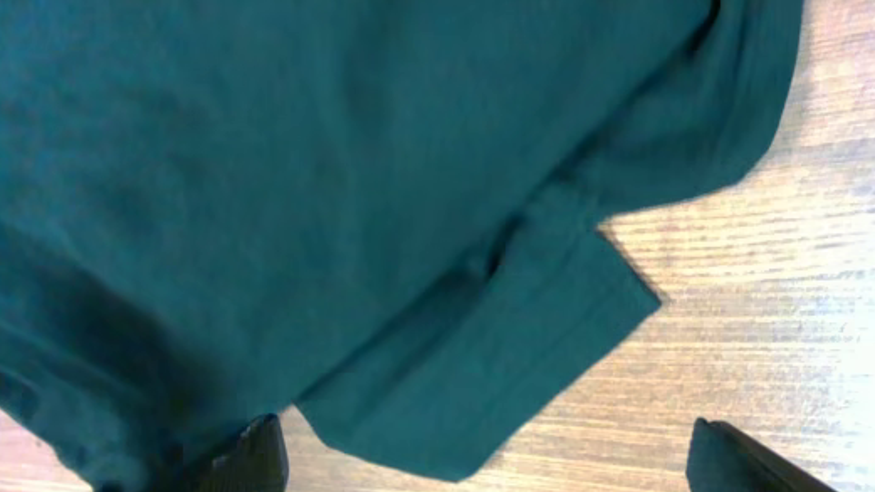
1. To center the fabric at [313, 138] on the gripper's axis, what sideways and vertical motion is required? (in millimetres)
left: 91mm and up: 9mm
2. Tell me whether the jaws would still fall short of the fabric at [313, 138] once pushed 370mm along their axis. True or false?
false
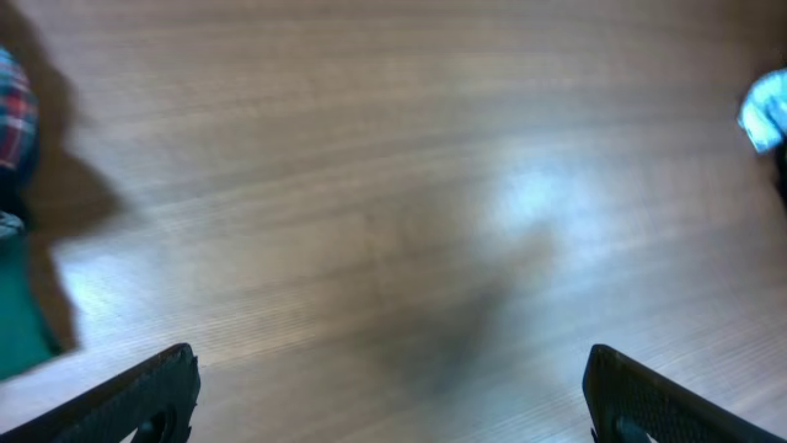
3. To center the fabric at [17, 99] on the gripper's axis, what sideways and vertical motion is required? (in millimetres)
left: 236mm and up: 32mm
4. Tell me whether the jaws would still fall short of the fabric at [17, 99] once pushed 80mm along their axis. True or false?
true
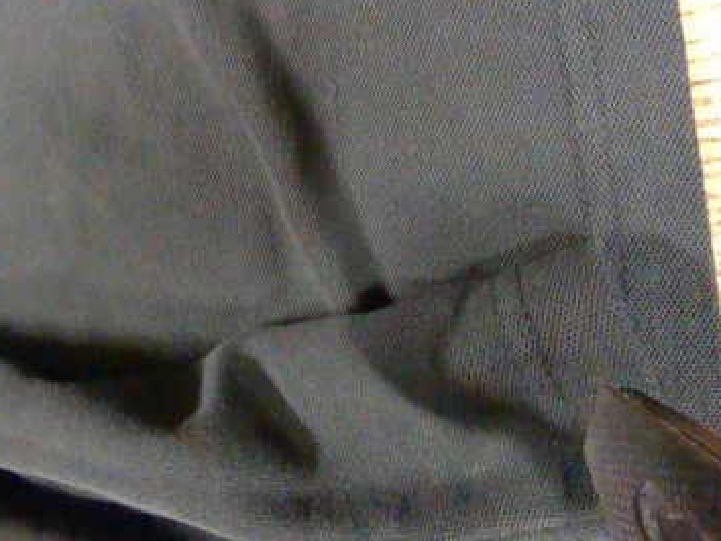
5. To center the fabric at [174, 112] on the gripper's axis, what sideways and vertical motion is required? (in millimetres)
left: 30mm and up: 19mm
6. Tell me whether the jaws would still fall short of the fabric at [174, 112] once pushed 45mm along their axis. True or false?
true
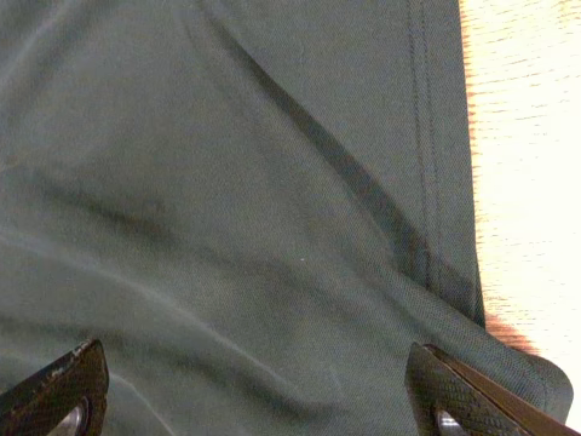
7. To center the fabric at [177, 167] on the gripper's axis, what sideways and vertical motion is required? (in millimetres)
left: 46mm and up: 11mm
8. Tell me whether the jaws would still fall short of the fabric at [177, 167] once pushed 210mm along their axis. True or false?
false
